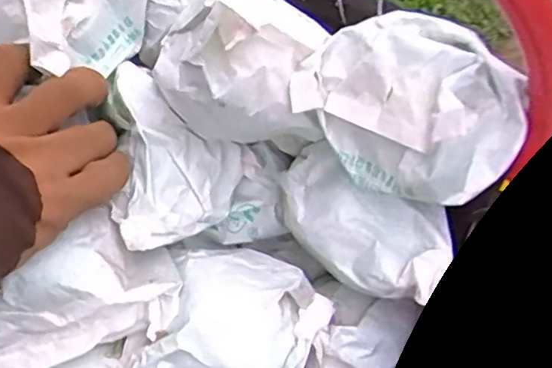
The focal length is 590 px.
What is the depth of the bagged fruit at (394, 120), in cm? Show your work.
Edges: (291, 103), (528, 103)
Real size ≈ 12.2 cm
Size in the image = 528 - 291 = 237 px
Depth = focal length × real size / size in the image = 590 × 12.2 / 237 = 30.4 cm
